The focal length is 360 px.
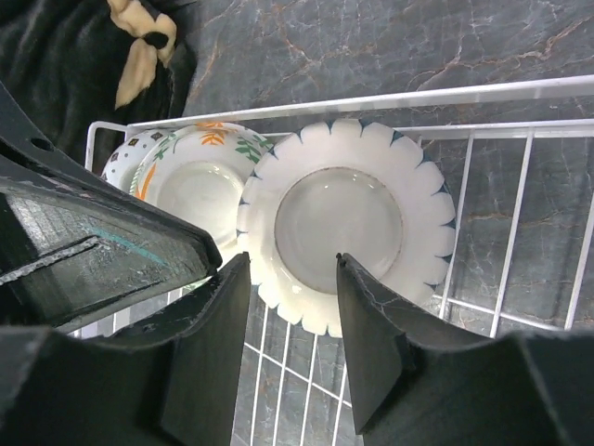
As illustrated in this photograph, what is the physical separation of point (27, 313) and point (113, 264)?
0.137ft

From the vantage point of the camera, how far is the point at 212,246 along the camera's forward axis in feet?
0.365

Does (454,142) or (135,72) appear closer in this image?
(454,142)

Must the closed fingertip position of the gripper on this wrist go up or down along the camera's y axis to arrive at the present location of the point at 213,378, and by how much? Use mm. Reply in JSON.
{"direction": "down", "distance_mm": 18}

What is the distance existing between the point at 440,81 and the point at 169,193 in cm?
18.6

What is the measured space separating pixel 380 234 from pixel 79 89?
382 millimetres

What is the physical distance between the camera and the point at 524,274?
20.0 centimetres

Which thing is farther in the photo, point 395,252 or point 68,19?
point 68,19

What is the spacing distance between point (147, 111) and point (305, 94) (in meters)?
0.225

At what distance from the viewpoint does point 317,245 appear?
15.3 cm

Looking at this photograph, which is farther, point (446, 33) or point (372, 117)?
point (372, 117)

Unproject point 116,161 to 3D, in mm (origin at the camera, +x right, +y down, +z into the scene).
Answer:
(-138, -48, 275)

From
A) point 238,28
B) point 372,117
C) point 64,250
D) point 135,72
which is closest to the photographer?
point 64,250

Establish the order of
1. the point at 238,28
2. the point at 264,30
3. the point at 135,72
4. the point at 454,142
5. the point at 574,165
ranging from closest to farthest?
the point at 574,165
the point at 454,142
the point at 264,30
the point at 238,28
the point at 135,72

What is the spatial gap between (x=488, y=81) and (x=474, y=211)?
0.253ft

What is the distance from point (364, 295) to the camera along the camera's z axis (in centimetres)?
9.8

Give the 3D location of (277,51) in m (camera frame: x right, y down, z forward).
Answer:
(-0.018, -0.160, 0.336)

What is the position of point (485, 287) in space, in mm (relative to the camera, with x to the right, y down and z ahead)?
(113, 38, 214)

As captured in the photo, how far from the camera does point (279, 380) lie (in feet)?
1.106

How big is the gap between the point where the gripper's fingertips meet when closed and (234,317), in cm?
4.5

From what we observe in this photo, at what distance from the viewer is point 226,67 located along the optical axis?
39.2 cm

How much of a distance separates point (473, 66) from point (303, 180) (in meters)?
0.144

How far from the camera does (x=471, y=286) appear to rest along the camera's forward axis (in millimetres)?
220

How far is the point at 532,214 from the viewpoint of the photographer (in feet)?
0.648

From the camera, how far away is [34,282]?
0.393 ft

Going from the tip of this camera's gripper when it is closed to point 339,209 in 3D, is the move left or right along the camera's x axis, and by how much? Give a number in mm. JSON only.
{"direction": "right", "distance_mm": 19}

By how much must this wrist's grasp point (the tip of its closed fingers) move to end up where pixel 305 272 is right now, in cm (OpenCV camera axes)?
(0.6, 0.4, 0.5)
